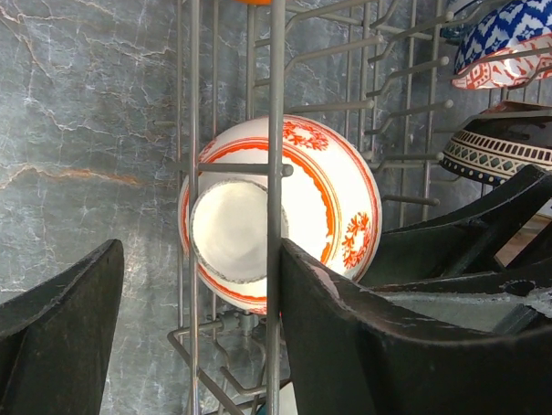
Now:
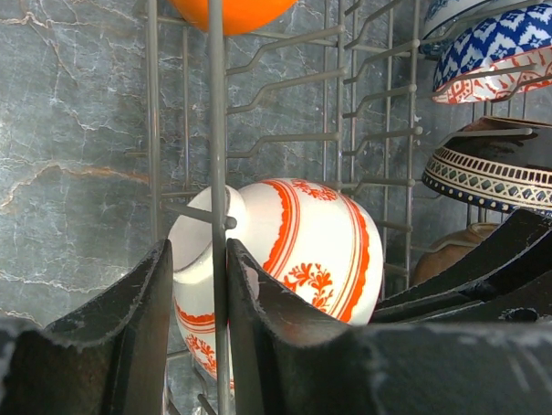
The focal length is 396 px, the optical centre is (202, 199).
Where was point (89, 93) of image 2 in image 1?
[66, 92]
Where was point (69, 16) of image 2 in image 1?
[43, 10]
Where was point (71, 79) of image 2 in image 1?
[46, 76]
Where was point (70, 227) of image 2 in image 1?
[49, 232]
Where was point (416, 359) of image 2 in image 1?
on the gripper
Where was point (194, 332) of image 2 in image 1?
moved
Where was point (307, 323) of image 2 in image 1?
on the gripper
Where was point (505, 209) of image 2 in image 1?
hidden
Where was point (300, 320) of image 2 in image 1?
on the gripper
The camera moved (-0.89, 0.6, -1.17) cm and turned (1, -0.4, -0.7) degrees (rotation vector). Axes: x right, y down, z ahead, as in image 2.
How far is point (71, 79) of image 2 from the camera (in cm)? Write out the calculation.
In image 1: (46, 76)
Lens distortion: small
With the camera's turn undone = (46, 76) rotated by (-1, 0.4, 0.7) degrees = (51, 82)
Disparity in x = 51 − 71 = -20 px
Pixels from centre = 51 − 202 = -151 px
Depth = (focal length × move right − pixels from centre × move ahead) / disparity = (396 × (-0.89) − (-151) × (-1.17)) / (-20) = (-352.44 − 176.67) / (-20) = -529.11 / (-20) = 26.5 cm
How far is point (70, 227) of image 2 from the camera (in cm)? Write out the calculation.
In image 1: (49, 232)
Lens distortion: small
With the camera's turn undone = (49, 232) rotated by (-1, 0.4, 0.7) degrees = (51, 237)
Disparity in x = 51 − 70 = -19 px
Pixels from centre = 51 − 202 = -151 px
Depth = (focal length × move right − pixels from centre × move ahead) / disparity = (396 × (-0.89) − (-151) × (-1.17)) / (-19) = (-352.44 − 176.67) / (-19) = -529.11 / (-19) = 27.8 cm
